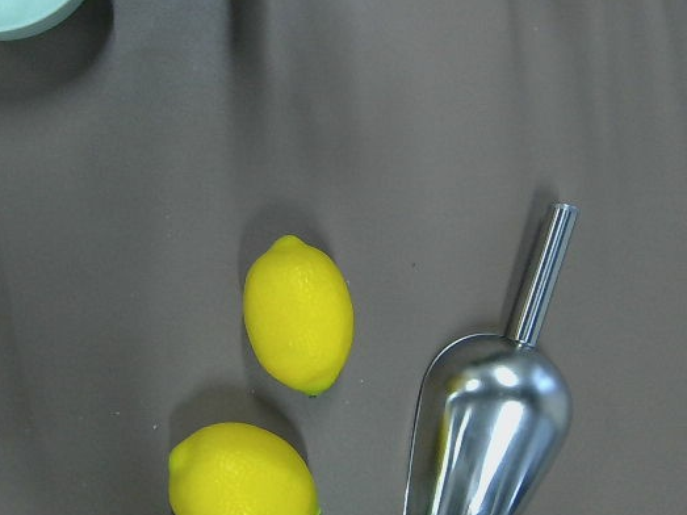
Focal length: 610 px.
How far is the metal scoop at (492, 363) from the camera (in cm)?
37.5
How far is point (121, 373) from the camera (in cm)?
38.1
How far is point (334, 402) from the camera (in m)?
0.39
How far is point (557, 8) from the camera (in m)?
0.43
